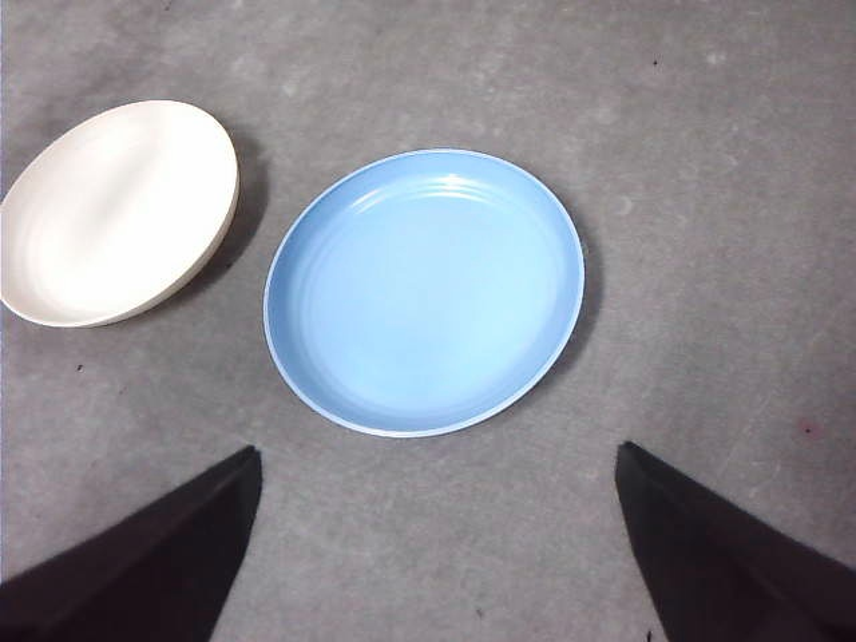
Which horizontal direction does the white plate seen at x=121, y=210 take toward the blue plate seen at x=423, y=290 in this image, right or left?

right

Determine whether a 10 cm forward translation of the gripper moves the fingertips beyond the point level with the blue plate seen at x=423, y=290. True or false?

false

